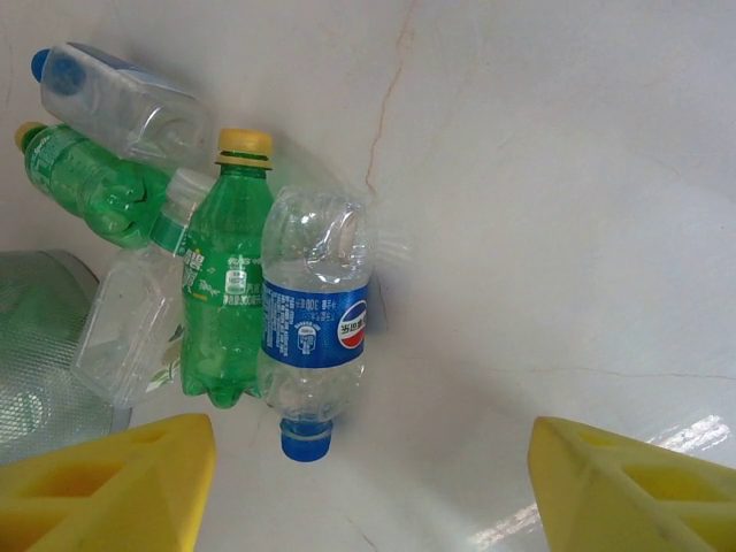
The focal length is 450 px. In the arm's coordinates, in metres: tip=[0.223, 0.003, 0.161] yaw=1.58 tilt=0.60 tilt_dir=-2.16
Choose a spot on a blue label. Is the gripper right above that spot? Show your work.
Blue label: at (313, 327)
Going straight down, the gripper lands at: (520, 306)
Error right in the image ~ -0.089 m
Error up in the image ~ -0.011 m
Image right, in the arm's axes = (cos(yaw), sin(yaw)) = (cos(1.58), sin(1.58)) = (-0.009, 1.000)
Image up, in the arm's axes = (-sin(yaw), cos(yaw)) = (-1.000, -0.009)
Move = error right * image right + error up * image up = -0.089 * (-0.009, 1.000) + (-0.011) * (-1.000, -0.009) = (0.012, -0.089) m
Goal = tip + move = (0.223, 0.003) + (0.012, -0.089) = (0.235, -0.086) m
Distance to move = sqrt(0.012**2 + (-0.089)**2) = 0.090 m
Lined up (within 0.02 m)? 0.090 >= 0.02, so no
